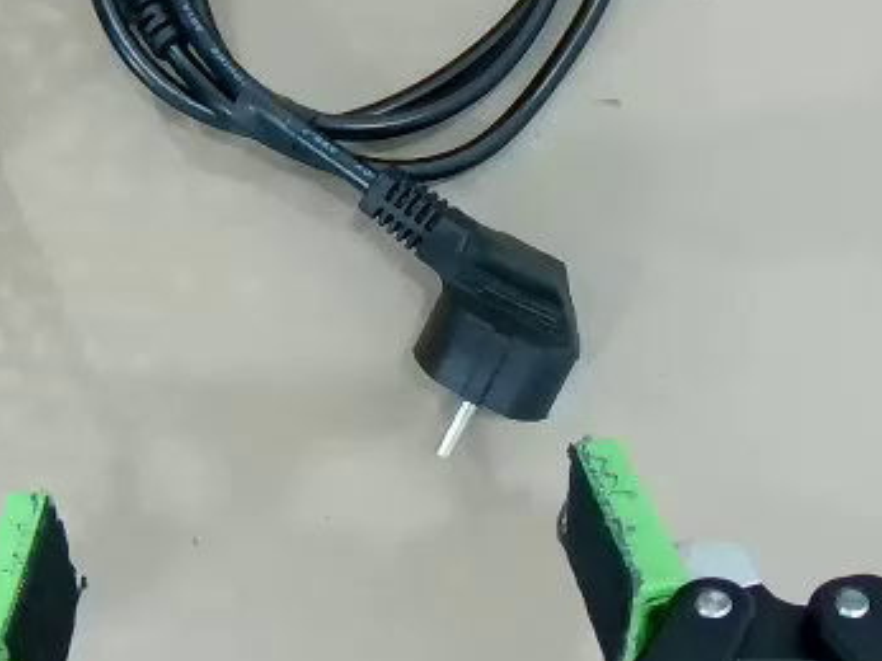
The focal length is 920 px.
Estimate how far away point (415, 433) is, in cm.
23.9
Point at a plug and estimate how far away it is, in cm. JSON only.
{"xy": [496, 341], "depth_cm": 20.6}
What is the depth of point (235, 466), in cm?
24.3
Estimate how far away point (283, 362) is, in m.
0.246
